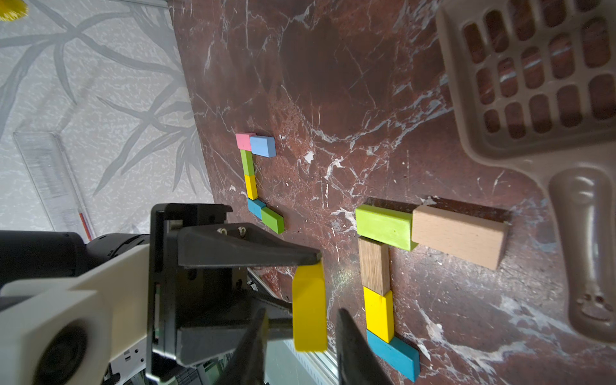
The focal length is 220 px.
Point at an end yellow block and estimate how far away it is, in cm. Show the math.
Position in the image: (309, 279)
Endpoints: (292, 307), (326, 306)
Span in the image = sqrt((326 - 292)**2 + (307 - 306)**2) = 34 px
Actual span ~ 1.5 cm
Distance from the camera = focal length * actual span / span in the image = 220 * 1.5 / 34 = 9.7 cm
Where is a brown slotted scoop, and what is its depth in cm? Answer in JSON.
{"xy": [529, 59], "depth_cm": 12.4}
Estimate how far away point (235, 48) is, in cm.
37.8
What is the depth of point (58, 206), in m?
0.58
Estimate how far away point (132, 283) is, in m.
0.12
